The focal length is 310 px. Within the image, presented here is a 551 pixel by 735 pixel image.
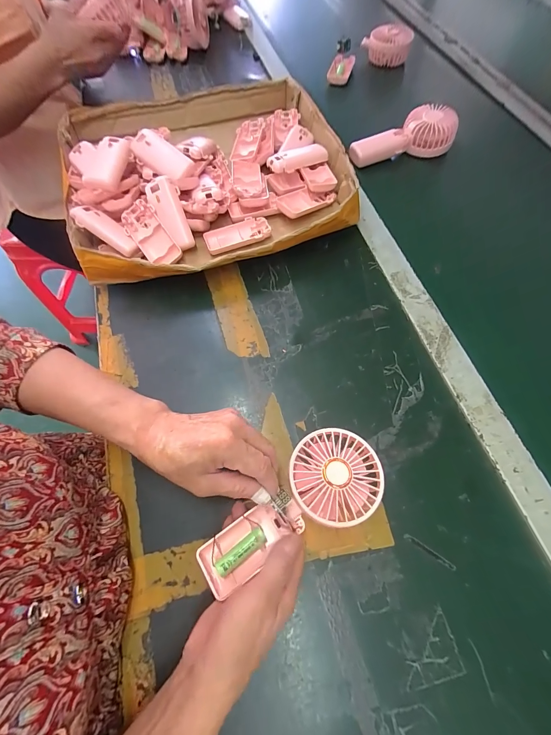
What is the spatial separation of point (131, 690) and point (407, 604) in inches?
9.69

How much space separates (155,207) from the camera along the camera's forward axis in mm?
427

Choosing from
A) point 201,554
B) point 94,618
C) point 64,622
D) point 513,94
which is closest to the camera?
point 64,622

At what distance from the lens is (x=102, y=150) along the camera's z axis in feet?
1.52

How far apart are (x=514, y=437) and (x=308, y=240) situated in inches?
14.05

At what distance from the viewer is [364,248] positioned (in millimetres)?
455

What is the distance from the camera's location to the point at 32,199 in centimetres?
70.1

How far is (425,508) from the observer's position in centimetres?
31.7

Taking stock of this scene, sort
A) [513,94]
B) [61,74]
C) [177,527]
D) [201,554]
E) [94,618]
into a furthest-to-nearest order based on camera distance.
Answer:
1. [513,94]
2. [61,74]
3. [177,527]
4. [201,554]
5. [94,618]

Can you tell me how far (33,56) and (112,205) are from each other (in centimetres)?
32.3

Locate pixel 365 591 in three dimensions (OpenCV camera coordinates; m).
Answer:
(0.084, 0.207, 0.286)

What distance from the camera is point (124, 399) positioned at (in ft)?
0.91

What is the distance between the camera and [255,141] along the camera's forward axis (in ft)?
1.73

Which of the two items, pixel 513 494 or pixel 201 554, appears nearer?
pixel 201 554

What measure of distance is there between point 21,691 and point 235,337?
0.33m

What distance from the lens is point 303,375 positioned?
0.38m

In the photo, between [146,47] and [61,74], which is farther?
[146,47]

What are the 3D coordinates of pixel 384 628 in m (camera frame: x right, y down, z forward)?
(0.097, 0.232, 0.274)

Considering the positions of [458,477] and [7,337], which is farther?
[458,477]

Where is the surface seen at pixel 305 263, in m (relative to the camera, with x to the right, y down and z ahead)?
(0.044, -0.152, 0.452)

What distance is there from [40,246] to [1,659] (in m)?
0.91

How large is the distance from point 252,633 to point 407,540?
0.565 ft

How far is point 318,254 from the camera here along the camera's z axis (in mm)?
459
